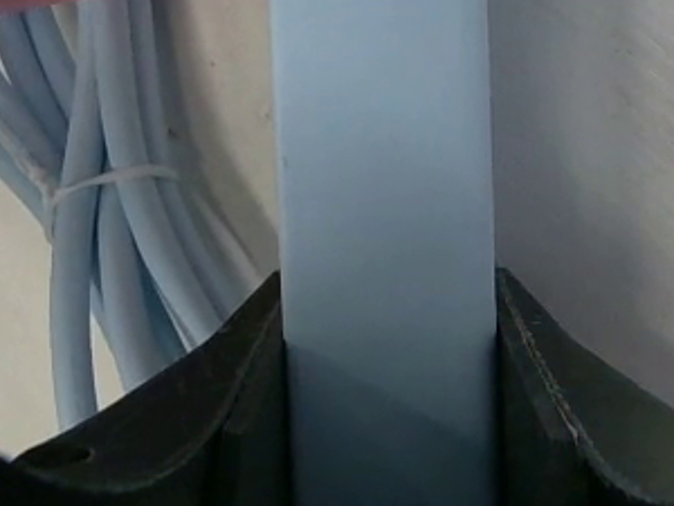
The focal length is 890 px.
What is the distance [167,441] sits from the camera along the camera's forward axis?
80 millimetres

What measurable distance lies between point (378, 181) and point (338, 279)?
0.01m

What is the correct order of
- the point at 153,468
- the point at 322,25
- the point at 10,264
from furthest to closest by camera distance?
the point at 10,264
the point at 322,25
the point at 153,468

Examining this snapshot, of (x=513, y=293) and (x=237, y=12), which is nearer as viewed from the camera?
(x=513, y=293)

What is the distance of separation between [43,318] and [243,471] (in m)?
0.16

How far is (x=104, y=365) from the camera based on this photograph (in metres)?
0.21

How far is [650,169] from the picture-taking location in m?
0.13

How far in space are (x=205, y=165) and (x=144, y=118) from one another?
1.7cm

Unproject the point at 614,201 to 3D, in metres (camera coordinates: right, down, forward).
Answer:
(0.042, -0.008, 0.131)

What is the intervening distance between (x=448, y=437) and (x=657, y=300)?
4.1 centimetres

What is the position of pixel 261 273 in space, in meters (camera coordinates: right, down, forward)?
(-0.015, 0.004, 0.180)

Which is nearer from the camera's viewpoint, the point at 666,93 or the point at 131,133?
the point at 666,93

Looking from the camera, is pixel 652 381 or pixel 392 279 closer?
pixel 392 279

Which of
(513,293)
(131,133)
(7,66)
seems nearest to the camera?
(513,293)

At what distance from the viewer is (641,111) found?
0.12 m

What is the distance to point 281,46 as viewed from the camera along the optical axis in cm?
10.5

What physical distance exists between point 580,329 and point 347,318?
0.05m

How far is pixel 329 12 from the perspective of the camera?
0.340ft

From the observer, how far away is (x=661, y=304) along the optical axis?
0.424ft

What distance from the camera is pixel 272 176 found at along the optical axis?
173 millimetres

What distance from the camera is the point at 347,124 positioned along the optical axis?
0.348 feet

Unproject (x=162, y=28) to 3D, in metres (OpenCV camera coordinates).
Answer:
(-0.036, -0.047, 0.185)

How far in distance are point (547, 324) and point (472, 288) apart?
12mm
